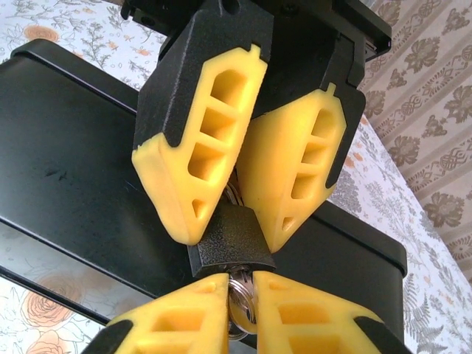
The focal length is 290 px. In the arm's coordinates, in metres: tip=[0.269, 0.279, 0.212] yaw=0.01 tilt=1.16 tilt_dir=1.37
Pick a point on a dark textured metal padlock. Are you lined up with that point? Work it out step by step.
Dark textured metal padlock: pixel (232, 243)
Where the gripper would land if lowered vertically: (241, 286)
Offset right in the picture ≈ -0.005 m
Offset up in the picture ≈ 0.013 m
Picture right, in the arm's axes = (cos(yaw), sin(yaw)) = (cos(0.01), sin(0.01)) = (1.000, 0.010)
Picture up, in the arm's axes = (-sin(yaw), cos(yaw)) = (-0.010, 1.000)
Move = offset right · picture right + offset up · picture up = -0.005 · (1.000, 0.010) + 0.013 · (-0.010, 1.000) = (-0.005, 0.013) m
Goal = tip + move = (0.269, 0.279) + (-0.005, 0.013) = (0.264, 0.292) m
Length of the move = √((-0.005)² + 0.013²) = 0.014 m
Lined up (within 0.02 m)? 0.014 < 0.02, so yes
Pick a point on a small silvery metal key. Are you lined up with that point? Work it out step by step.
Small silvery metal key: pixel (237, 313)
Where the gripper would land if lowered vertically: (241, 286)
Offset right in the picture ≈ -0.002 m
Offset up in the picture ≈ -0.009 m
Picture right, in the arm's axes = (cos(yaw), sin(yaw)) = (cos(0.01), sin(0.01)) = (1.000, 0.010)
Picture up, in the arm's axes = (-sin(yaw), cos(yaw)) = (-0.010, 1.000)
Move = offset right · picture right + offset up · picture up = -0.002 · (1.000, 0.010) + (-0.009) · (-0.010, 1.000) = (-0.002, -0.009) m
Goal = tip + move = (0.269, 0.279) + (-0.002, -0.009) = (0.267, 0.270) m
Length of the move = √((-0.002)² + (-0.009)²) = 0.009 m
Lined up (within 0.02 m)? 0.009 < 0.02, so yes
